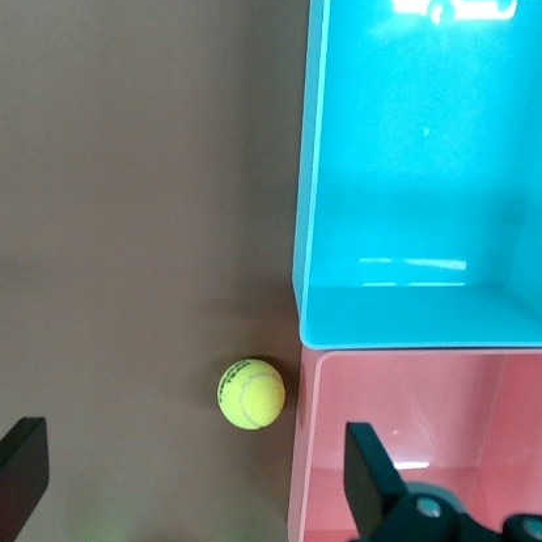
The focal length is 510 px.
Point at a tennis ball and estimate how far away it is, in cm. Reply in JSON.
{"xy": [252, 390], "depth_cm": 48.8}
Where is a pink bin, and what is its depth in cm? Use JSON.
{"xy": [475, 423], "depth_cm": 56.4}
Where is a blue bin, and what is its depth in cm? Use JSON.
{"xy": [479, 62], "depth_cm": 43.9}
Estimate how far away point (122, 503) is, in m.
0.582
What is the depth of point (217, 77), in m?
0.434
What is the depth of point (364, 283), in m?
0.504
